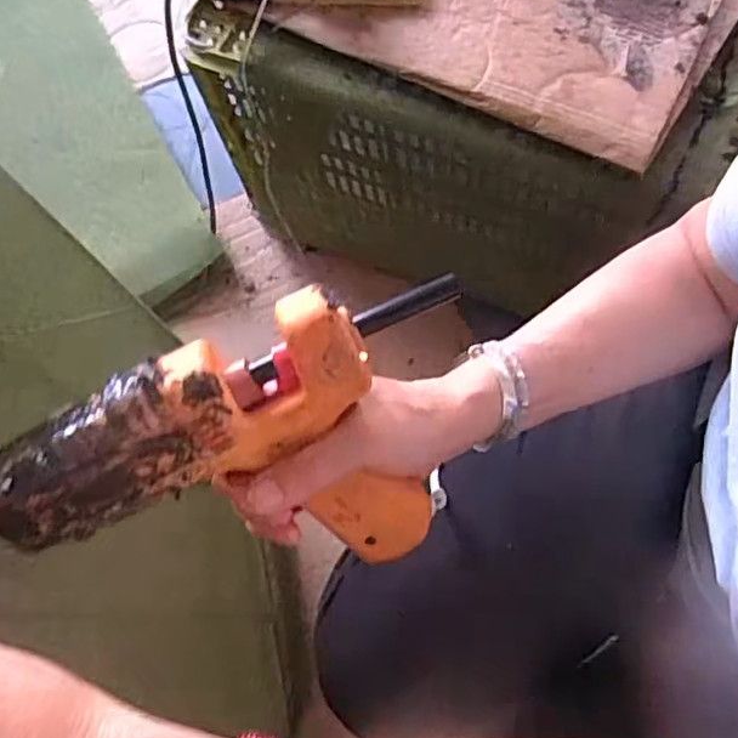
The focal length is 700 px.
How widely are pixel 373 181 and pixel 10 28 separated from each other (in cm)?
69.0

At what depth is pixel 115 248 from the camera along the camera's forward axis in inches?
37.69

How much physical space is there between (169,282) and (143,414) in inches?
26.44

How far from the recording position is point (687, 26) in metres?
0.60

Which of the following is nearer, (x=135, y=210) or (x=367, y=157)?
(x=367, y=157)

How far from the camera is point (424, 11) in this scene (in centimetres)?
65.0

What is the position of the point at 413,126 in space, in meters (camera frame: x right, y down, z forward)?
(0.045, -0.236, 0.660)

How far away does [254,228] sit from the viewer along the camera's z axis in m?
0.98

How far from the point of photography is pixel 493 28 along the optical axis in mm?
632

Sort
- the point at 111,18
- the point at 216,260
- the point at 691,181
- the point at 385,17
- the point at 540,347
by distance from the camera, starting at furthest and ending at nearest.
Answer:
the point at 111,18 > the point at 216,260 > the point at 385,17 > the point at 691,181 > the point at 540,347

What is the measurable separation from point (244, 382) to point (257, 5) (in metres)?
0.54

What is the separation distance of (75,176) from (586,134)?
2.418 ft

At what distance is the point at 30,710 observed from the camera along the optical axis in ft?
0.77

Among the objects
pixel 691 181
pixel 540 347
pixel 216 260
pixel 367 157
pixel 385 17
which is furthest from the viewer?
pixel 216 260

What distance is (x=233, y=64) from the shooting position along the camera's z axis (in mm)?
690

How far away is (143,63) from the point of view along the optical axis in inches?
42.60

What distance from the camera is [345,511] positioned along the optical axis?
347mm

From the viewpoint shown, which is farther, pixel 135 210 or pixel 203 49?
pixel 135 210

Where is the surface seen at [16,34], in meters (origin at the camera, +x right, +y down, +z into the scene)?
(-0.518, -0.504, 1.082)

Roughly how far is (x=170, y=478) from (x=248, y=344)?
0.64 metres

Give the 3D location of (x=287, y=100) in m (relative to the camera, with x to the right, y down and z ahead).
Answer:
(-0.080, -0.277, 0.710)

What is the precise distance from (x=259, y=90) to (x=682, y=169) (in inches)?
16.76

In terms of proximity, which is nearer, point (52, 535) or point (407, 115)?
point (52, 535)
